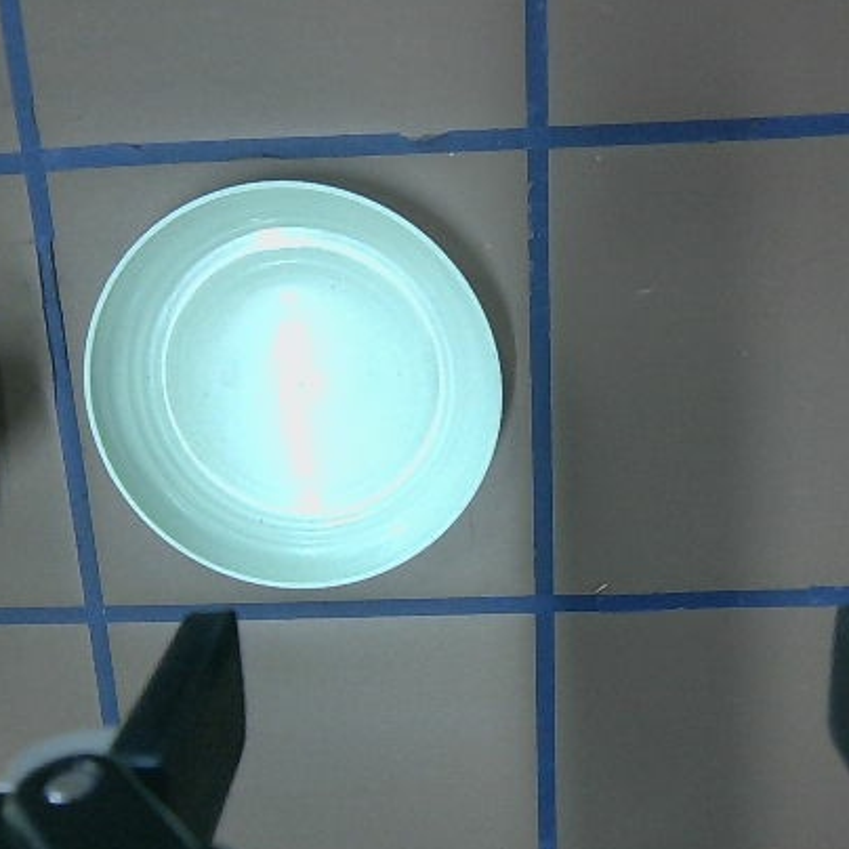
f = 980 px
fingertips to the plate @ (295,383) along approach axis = 32 centimeters
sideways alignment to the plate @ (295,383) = Left 10 centimeters
